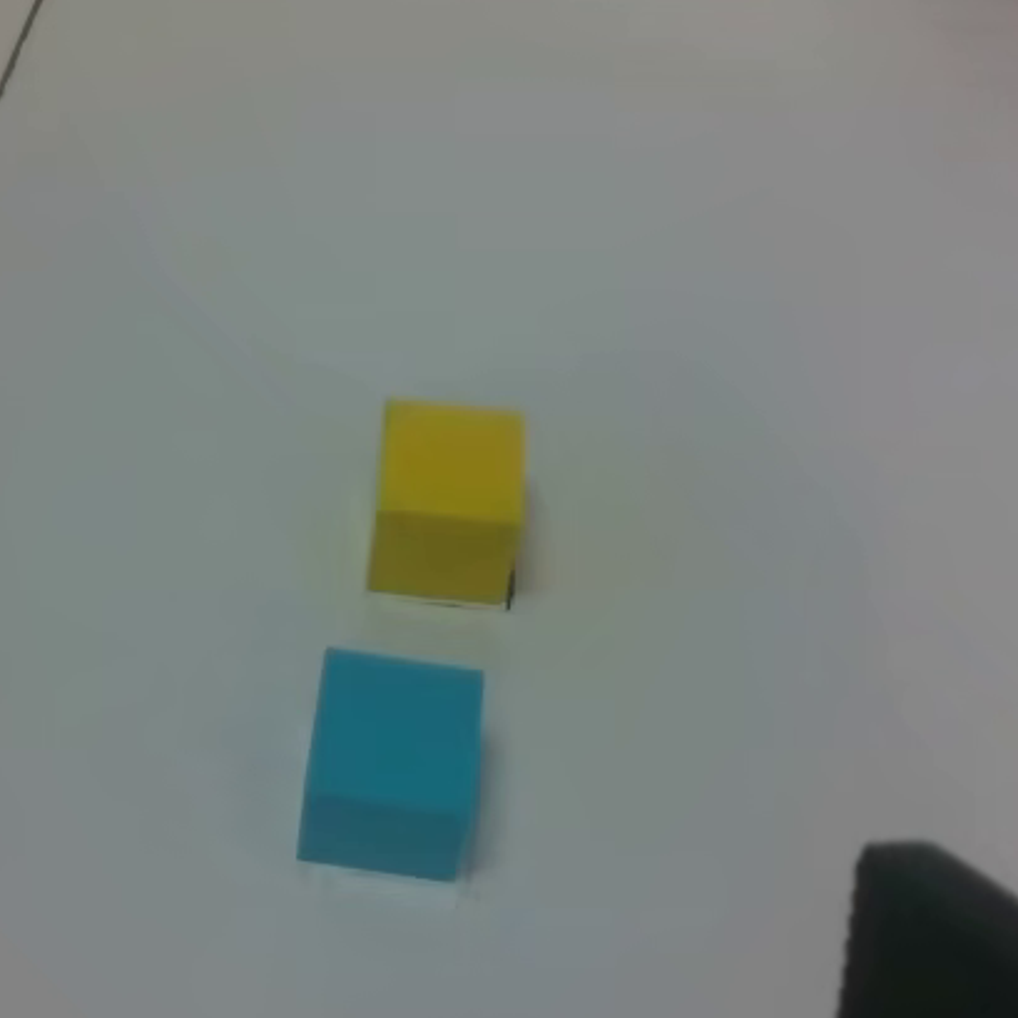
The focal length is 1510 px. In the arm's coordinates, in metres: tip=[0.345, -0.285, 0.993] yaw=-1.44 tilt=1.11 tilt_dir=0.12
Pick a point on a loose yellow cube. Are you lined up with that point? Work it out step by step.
Loose yellow cube: at (449, 499)
Spot straight below the gripper: below the image
Error right in the image ≈ 0.051 m
Error up in the image ≈ 0.225 m
Image right, in the arm's axes = (cos(yaw), sin(yaw)) = (cos(-1.44), sin(-1.44)) = (0.130, -0.991)
Image up, in the arm's axes = (-sin(yaw), cos(yaw)) = (0.991, 0.130)
Move = error right * image right + error up * image up = 0.051 * (0.130, -0.991) + 0.225 * (0.991, 0.130) = (0.230, -0.021) m
Goal = tip + move = (0.345, -0.285) + (0.230, -0.021) = (0.575, -0.306) m
Distance to move = sqrt(0.230^2 + (-0.021)^2) = 0.231 m
Lined up (within 0.02 m)? 0.231 >= 0.02, so no
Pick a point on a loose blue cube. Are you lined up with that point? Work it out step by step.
Loose blue cube: at (392, 762)
Spot straight below the gripper: below the image
Error right in the image ≈ 0.031 m
Error up in the image ≈ 0.144 m
Image right, in the arm's axes = (cos(yaw), sin(yaw)) = (cos(-1.44), sin(-1.44)) = (0.130, -0.991)
Image up, in the arm's axes = (-sin(yaw), cos(yaw)) = (0.991, 0.130)
Move = error right * image right + error up * image up = 0.031 * (0.130, -0.991) + 0.144 * (0.991, 0.130) = (0.147, -0.012) m
Goal = tip + move = (0.345, -0.285) + (0.147, -0.012) = (0.492, -0.297) m
Distance to move = sqrt(0.147^2 + (-0.012)^2) = 0.147 m
Lined up (within 0.02 m)? 0.147 >= 0.02, so no
